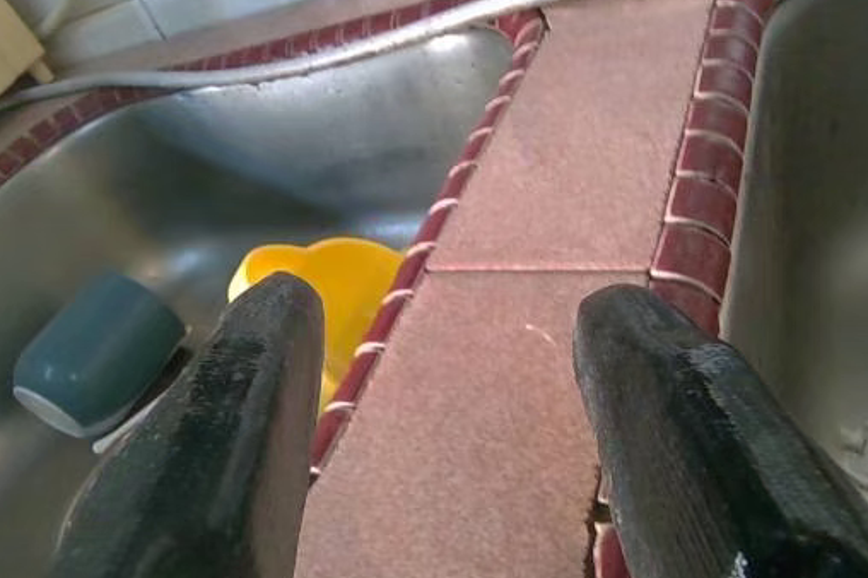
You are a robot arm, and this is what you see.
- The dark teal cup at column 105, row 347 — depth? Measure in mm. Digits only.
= 445
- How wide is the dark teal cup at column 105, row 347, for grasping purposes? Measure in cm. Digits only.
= 10.4
